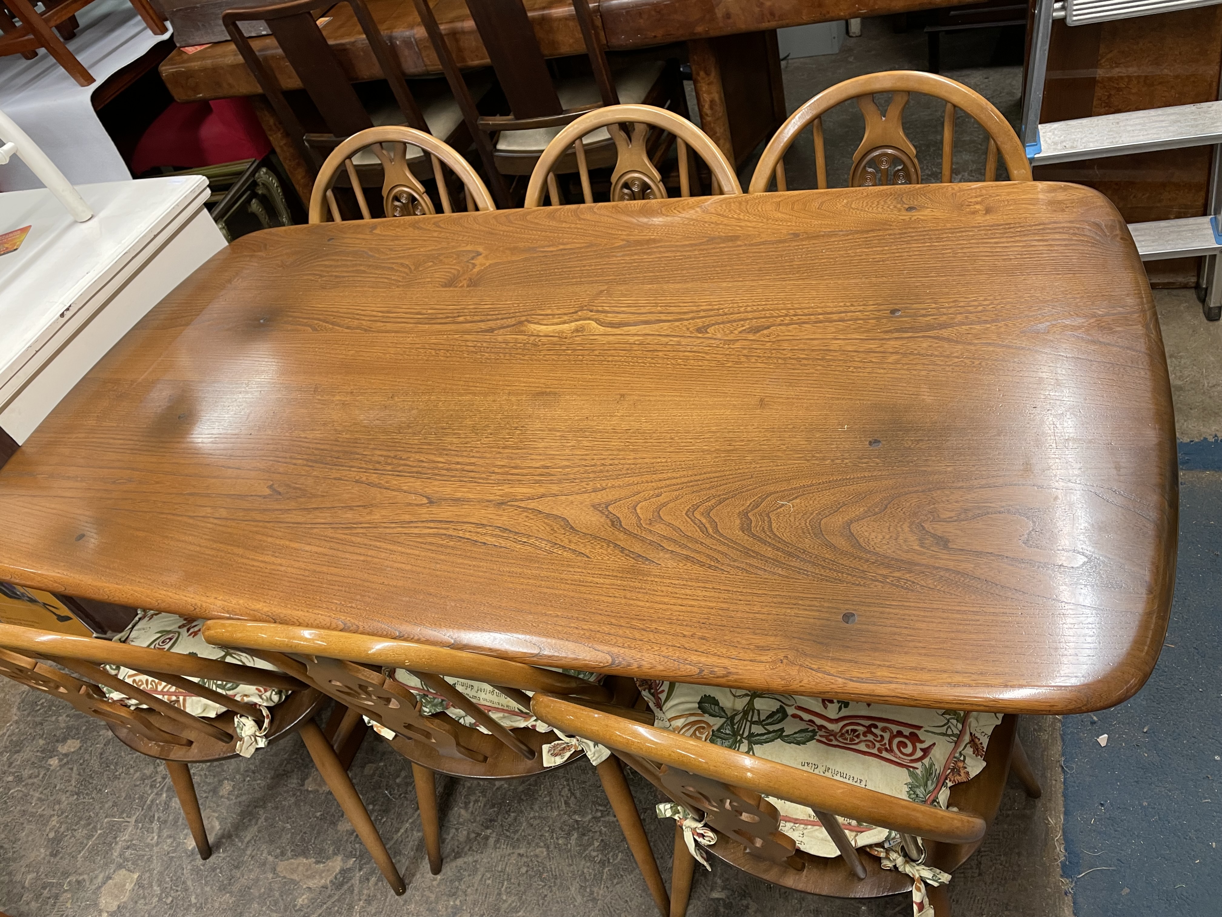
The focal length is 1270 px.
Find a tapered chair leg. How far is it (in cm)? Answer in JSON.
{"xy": [350, 801], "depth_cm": 175.2}
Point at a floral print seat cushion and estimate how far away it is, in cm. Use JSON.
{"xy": [832, 745], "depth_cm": 140.5}
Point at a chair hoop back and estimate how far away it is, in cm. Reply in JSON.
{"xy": [754, 774], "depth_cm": 114.4}
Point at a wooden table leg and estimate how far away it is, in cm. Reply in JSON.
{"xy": [738, 91], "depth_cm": 265.7}
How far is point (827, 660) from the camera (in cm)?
123.1
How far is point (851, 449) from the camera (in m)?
1.373
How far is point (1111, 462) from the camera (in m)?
1.281
